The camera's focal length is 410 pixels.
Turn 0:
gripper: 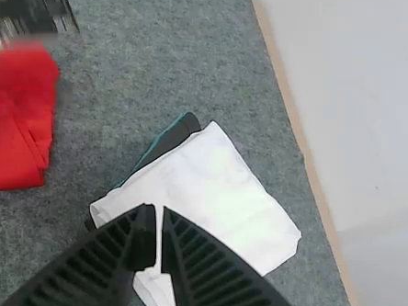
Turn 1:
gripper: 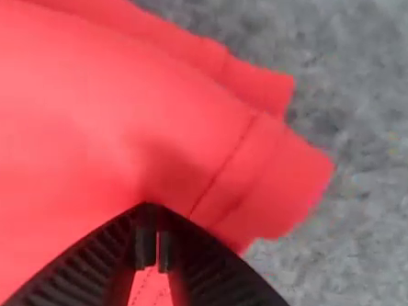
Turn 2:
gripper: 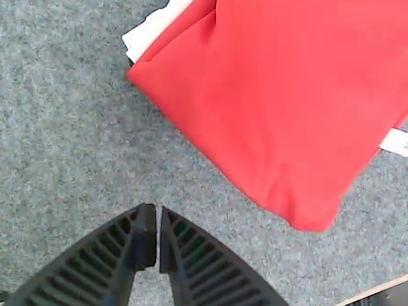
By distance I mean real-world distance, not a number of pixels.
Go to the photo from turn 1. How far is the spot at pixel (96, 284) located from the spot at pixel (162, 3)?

about 2.9 inches

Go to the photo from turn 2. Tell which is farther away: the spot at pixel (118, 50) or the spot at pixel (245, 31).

the spot at pixel (118, 50)

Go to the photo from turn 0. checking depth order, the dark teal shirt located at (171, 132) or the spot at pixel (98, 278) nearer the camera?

the spot at pixel (98, 278)

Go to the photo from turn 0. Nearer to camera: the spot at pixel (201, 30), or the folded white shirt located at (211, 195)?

the folded white shirt located at (211, 195)

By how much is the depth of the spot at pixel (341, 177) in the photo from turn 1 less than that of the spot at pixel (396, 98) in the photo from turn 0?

14.8 inches

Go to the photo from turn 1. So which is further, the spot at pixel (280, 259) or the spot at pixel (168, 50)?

the spot at pixel (280, 259)

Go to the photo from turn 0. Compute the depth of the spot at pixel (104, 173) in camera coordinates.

about 15.3 inches

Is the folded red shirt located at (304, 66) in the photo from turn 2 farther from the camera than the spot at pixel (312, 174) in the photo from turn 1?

yes

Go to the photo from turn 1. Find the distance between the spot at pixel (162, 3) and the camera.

about 4.4 inches

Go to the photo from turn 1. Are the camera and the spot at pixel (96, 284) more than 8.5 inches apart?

no

